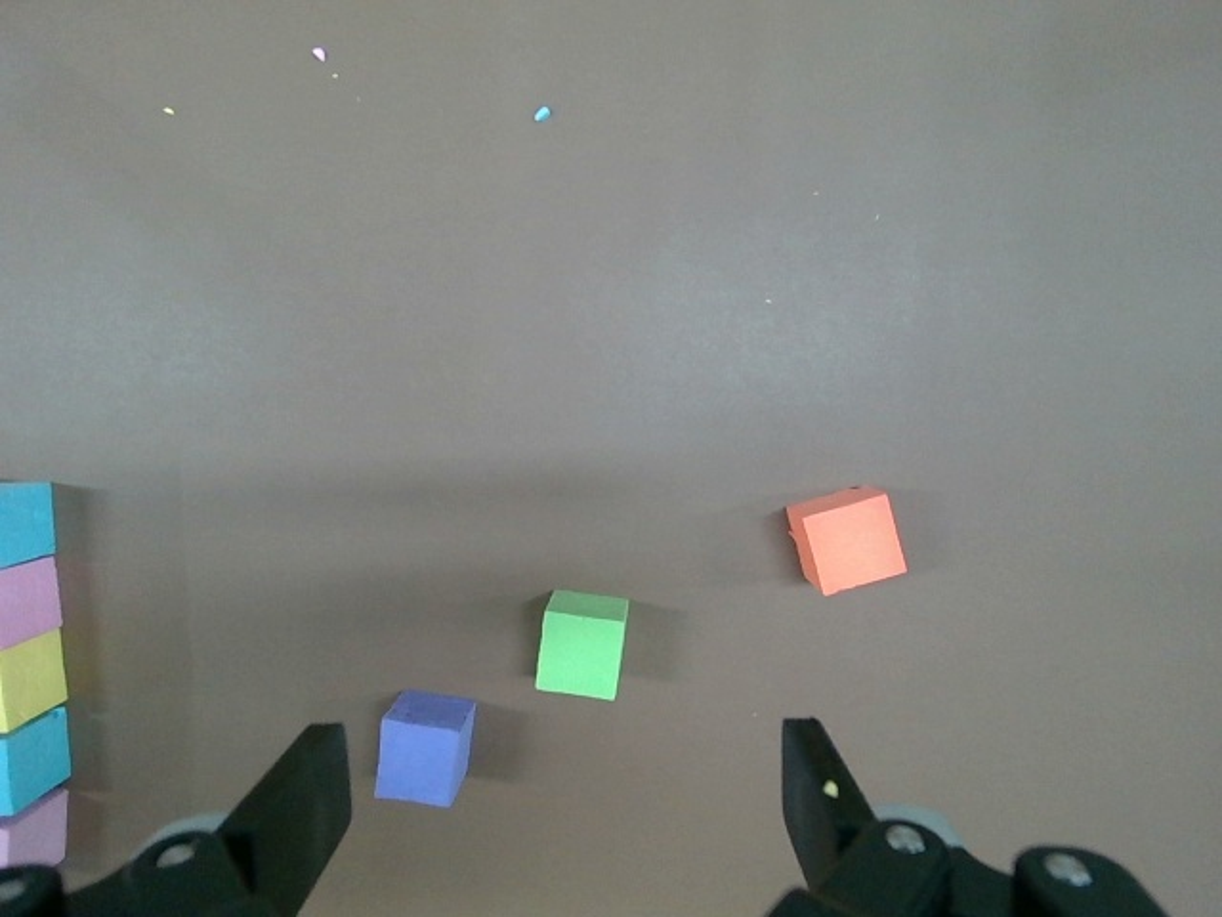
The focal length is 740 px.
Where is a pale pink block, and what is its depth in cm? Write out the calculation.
Location: (31, 612)
Edge pixels: (25, 564), (31, 636)
Size in pixels = sqrt((31 - 25)**2 + (636 - 564)**2) = 72 px
True size ~ 5.7 cm
Depth = focal length * true size / size in pixels = 740 * 5.7 / 72 = 58.6 cm
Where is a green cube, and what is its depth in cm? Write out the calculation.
Location: (583, 625)
Edge pixels: (575, 693), (588, 595)
Size in pixels = sqrt((588 - 575)**2 + (693 - 595)**2) = 99 px
True size ~ 7.3 cm
Depth = focal length * true size / size in pixels = 740 * 7.3 / 99 = 54.6 cm
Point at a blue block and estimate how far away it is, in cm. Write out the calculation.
Location: (426, 726)
Edge pixels: (416, 801), (431, 693)
Size in pixels = sqrt((431 - 416)**2 + (801 - 693)**2) = 109 px
True size ~ 7.9 cm
Depth = focal length * true size / size in pixels = 740 * 7.9 / 109 = 53.6 cm
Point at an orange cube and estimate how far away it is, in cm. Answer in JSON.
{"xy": [846, 535], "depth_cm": 51.6}
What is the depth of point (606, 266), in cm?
56.3
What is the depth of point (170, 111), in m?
0.563
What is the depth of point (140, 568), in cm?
60.1
